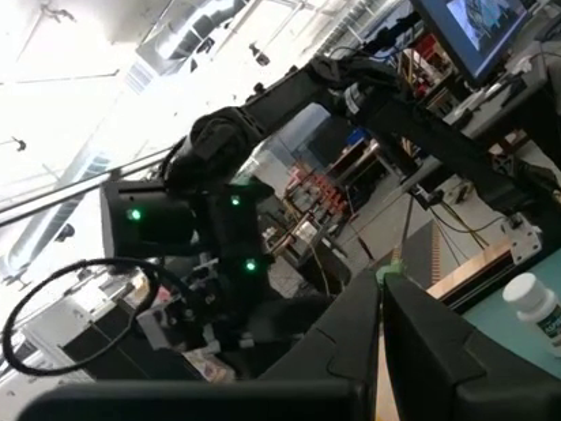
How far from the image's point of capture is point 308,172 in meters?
4.395

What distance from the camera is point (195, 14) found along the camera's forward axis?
373.1 centimetres

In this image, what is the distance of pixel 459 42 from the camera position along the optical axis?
0.906 metres

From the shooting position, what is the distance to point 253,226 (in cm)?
41.1

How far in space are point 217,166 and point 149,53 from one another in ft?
12.384

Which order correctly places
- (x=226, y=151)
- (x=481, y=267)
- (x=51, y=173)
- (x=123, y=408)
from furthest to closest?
(x=51, y=173) → (x=481, y=267) → (x=226, y=151) → (x=123, y=408)

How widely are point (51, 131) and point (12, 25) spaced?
3.600 feet

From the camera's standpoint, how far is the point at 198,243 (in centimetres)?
39.5

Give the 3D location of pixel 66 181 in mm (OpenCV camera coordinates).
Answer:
(-1833, -247, 4081)

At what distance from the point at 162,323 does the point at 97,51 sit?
3648 millimetres

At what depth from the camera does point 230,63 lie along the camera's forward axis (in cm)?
448.8

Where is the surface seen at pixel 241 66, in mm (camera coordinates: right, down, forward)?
(-372, -1443, 4505)

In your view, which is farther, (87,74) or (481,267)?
(87,74)

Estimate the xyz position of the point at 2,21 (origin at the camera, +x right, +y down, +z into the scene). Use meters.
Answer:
(-1.563, -1.075, 2.725)

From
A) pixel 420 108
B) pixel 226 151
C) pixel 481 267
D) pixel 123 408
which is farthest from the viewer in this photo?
pixel 481 267

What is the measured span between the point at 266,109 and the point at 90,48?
3.431 m

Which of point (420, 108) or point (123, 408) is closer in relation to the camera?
point (123, 408)

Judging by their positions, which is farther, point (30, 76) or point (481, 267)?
point (30, 76)

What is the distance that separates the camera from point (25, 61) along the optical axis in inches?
120.34

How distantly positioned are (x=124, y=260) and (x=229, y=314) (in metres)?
0.092

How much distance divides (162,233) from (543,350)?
0.448m

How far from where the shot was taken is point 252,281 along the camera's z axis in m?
0.388

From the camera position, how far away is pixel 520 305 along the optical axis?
457 mm
